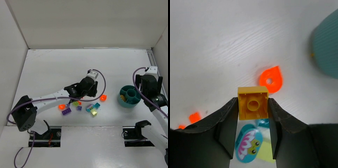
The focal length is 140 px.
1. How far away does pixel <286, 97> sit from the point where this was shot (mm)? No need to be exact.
290 mm
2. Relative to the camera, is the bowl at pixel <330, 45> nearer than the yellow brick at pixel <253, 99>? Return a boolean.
false
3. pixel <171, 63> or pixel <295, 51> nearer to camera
pixel <171, 63>
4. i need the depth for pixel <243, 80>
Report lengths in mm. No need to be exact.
270 mm
